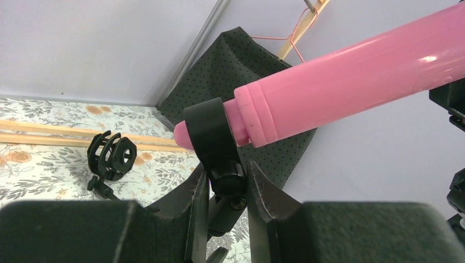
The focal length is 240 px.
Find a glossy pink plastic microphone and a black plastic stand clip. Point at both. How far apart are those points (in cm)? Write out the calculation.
Glossy pink plastic microphone: at (351, 74), depth ≈ 11.3 cm
Black plastic stand clip: at (211, 137), depth ≈ 11.6 cm
Gap in the image plane ≈ 7.4 cm
Depth gap = 11.6 - 11.3 = 0.3 cm
Distance = √(gap in the image plane² + depth gap²) = √(7.4² + 0.3²) = 7.4 cm
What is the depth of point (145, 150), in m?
0.64
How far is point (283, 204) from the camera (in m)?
0.08
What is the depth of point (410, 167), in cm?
60.0
